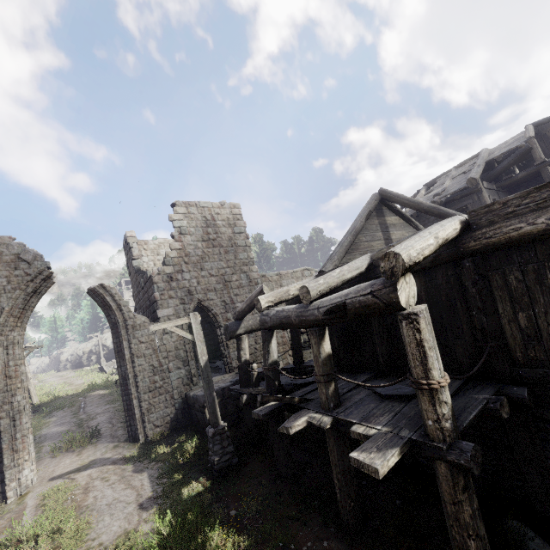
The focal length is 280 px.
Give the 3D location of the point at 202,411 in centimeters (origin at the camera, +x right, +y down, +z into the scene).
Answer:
(-288, 540, 1091)

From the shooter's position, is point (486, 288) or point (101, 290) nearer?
point (486, 288)

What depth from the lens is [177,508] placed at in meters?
6.77

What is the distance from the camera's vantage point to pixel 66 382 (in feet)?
95.9

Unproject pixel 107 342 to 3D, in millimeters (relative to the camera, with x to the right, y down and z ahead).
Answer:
(-25813, 10418, 42469)

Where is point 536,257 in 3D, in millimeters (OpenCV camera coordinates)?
(4208, -283, 4422)

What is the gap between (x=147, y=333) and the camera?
12.5m

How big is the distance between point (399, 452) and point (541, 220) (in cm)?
411

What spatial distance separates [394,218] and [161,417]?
13.5 meters

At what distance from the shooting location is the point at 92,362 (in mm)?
42625

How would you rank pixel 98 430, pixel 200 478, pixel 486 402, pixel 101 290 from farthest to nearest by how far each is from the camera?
pixel 98 430 → pixel 101 290 → pixel 200 478 → pixel 486 402

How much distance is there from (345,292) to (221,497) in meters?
6.42

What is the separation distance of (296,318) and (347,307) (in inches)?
64.8

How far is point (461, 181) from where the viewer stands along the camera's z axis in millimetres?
17734

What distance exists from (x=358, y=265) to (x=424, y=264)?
57.8 inches

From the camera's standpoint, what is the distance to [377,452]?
3.90 meters

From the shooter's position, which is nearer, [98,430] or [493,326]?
[493,326]

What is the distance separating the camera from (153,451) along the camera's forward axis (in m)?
9.92

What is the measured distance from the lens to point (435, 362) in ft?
12.4

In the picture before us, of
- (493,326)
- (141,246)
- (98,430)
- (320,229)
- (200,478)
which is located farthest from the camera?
(320,229)

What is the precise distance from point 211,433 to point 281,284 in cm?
1168

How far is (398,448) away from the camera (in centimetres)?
386

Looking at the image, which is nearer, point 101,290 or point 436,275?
point 436,275
